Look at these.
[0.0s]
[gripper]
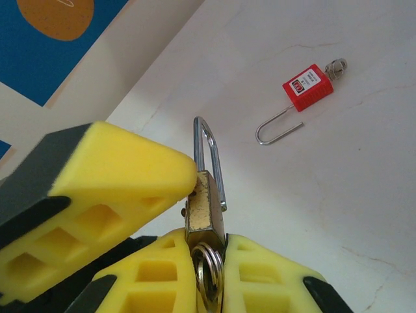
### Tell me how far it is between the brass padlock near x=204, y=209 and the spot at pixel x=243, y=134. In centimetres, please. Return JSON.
{"answer_cm": 27.4}

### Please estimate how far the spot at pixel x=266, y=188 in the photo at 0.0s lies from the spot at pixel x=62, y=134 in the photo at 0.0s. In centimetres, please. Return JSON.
{"answer_cm": 23.2}

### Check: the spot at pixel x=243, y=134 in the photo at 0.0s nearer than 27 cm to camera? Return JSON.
{"answer": false}

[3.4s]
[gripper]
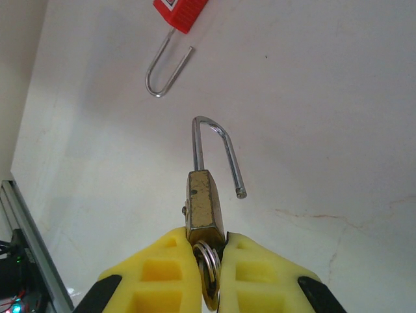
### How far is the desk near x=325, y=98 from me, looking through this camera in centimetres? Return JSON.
{"answer_cm": 13.3}

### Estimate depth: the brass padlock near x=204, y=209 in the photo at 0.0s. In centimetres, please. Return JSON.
{"answer_cm": 8.1}

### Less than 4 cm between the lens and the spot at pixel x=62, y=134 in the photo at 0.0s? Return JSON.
{"answer": false}

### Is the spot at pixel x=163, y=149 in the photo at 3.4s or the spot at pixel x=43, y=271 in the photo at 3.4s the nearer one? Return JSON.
{"answer": "spot at pixel x=163, y=149 in the photo at 3.4s"}

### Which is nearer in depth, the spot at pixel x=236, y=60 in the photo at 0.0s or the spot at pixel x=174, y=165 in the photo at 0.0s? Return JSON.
{"answer": "spot at pixel x=174, y=165 in the photo at 0.0s"}

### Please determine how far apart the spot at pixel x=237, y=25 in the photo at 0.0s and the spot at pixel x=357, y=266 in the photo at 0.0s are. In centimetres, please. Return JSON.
{"answer_cm": 46.3}

